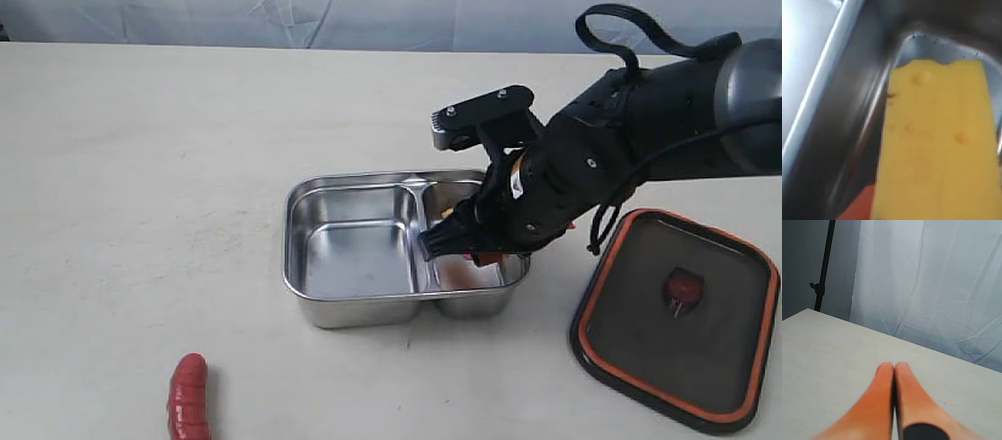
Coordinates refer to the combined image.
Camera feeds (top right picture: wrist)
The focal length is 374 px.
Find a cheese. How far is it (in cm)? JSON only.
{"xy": [939, 160], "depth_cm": 10.5}
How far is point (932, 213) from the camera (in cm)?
9.5
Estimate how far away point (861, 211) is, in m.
0.096
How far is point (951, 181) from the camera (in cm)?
10.1
